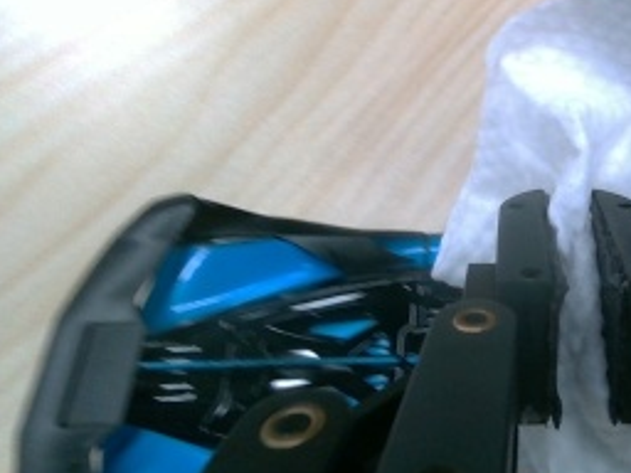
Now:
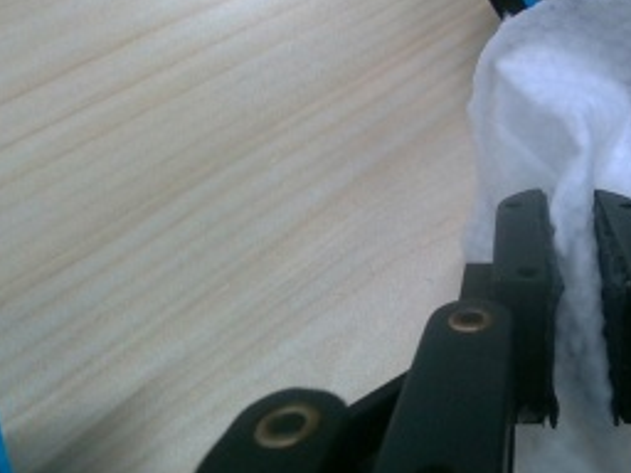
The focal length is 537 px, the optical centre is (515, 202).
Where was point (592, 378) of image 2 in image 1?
moved
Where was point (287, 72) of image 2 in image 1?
out of view
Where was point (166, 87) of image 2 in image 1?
out of view
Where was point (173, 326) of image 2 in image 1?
out of view
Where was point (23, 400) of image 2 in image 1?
out of view
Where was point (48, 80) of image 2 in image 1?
out of view
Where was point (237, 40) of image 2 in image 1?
out of view
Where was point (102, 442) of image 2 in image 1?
out of view
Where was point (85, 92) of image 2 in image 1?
out of view
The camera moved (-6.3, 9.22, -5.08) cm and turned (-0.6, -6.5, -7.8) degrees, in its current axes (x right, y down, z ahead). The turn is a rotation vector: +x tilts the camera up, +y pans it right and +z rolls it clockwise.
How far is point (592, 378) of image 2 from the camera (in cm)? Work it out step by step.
Same point in image 1: it moved, so can't triangulate
Depth by eye ≈ 8.7 cm
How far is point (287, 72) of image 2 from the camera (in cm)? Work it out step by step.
Same point in image 1: out of view, so can't triangulate
Depth by eye ≈ 16.1 cm
